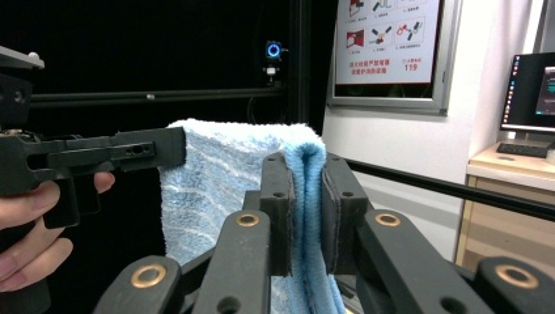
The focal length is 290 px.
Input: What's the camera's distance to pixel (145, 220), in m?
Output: 1.241
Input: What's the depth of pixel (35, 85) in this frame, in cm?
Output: 84.1
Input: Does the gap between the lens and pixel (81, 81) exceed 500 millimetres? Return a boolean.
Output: true
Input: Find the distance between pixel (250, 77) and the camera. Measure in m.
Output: 1.368
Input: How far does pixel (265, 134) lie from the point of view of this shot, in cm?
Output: 12.5
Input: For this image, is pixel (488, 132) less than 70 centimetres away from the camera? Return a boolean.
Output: false
